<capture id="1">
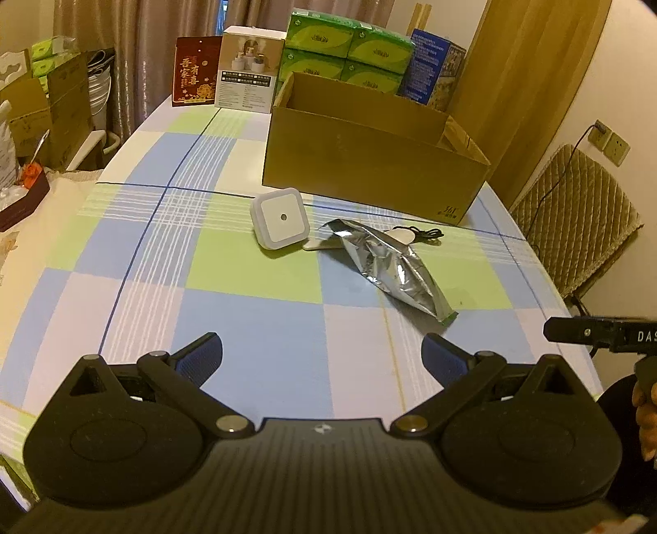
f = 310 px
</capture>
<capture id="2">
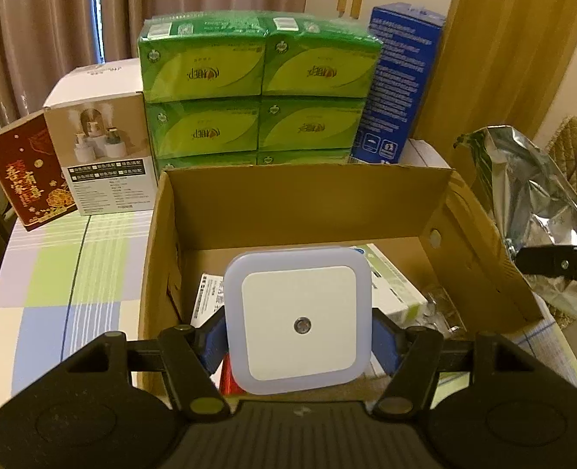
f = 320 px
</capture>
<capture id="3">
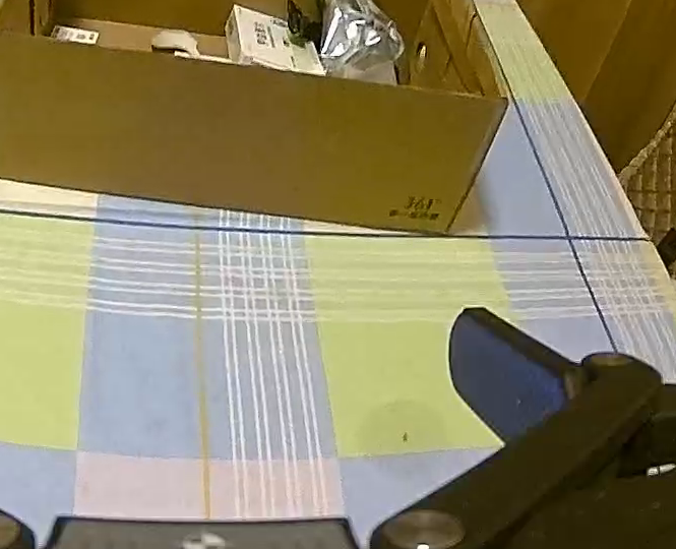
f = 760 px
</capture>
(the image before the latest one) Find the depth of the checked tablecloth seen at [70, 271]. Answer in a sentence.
It's 346 mm away.
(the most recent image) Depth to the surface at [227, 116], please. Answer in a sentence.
The surface at [227, 116] sits about 457 mm away.
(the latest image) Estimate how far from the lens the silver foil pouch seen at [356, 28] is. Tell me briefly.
Approximately 570 mm.
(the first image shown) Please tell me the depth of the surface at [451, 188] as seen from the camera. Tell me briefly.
Depth: 438 mm.
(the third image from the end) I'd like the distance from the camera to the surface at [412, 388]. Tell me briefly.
Maybe 277 mm.
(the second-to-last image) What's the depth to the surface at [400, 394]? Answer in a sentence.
The camera is 64 mm from the surface at [400, 394].
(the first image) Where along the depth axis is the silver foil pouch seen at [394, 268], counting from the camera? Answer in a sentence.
It's 327 mm away.
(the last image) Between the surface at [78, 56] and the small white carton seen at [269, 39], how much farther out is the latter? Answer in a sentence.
The gap is 173 mm.
